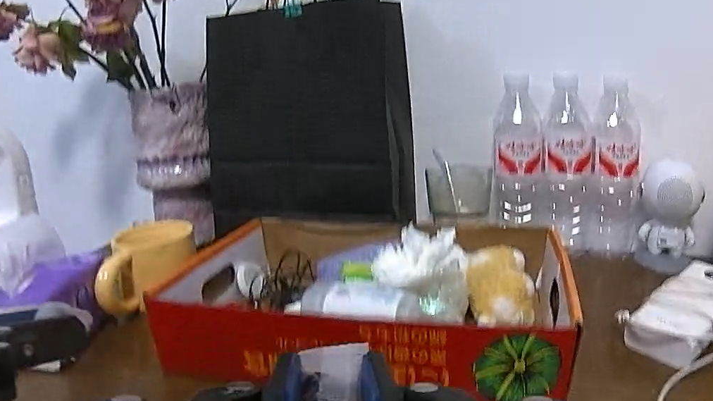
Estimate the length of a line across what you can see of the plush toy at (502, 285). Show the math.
Real size ~ 5.9 cm
Edges: (467, 287), (534, 284)
Size in pixels = sqrt((534 - 467)**2 + (287 - 284)**2) = 67 px
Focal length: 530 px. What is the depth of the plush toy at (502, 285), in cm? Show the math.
Depth = focal length * real size / size in pixels = 530 * 5.9 / 67 = 46.7 cm
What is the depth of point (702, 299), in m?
0.385
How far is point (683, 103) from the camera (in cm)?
54.7
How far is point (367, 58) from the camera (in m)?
0.573
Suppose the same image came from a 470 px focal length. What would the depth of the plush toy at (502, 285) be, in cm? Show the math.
Depth = focal length * real size / size in pixels = 470 * 5.9 / 67 = 41.4 cm
